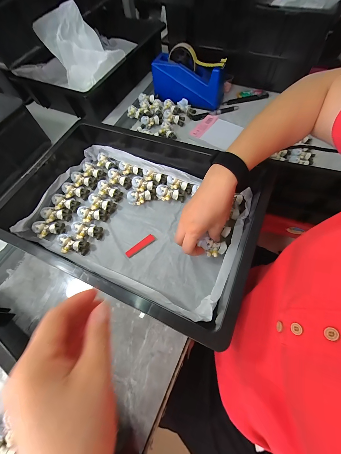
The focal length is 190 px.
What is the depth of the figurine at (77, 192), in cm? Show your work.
Edges: (61, 186), (89, 194)
Real span ≈ 6.6 cm
Apparent span = √((89 - 61)² + (194 - 186)²) = 29 px
Depth = focal length × real span / apparent span = 190 × 6.6 / 29 = 43.2 cm
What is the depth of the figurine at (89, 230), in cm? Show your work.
Edges: (71, 229), (103, 231)
Real span ≈ 6.5 cm
Apparent span = √((103 - 71)² + (231 - 229)²) = 32 px
Depth = focal length × real span / apparent span = 190 × 6.5 / 32 = 38.6 cm
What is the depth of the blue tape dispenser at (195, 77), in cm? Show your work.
Edges: (152, 77), (224, 77)
Real span ≈ 19.5 cm
Apparent span = 224 - 152 = 72 px
Depth = focal length × real span / apparent span = 190 × 19.5 / 72 = 51.5 cm
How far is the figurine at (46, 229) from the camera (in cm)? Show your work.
Edges: (31, 229), (65, 229)
Real span ≈ 6.9 cm
Apparent span = 65 - 31 = 34 px
Depth = focal length × real span / apparent span = 190 × 6.9 / 34 = 38.6 cm
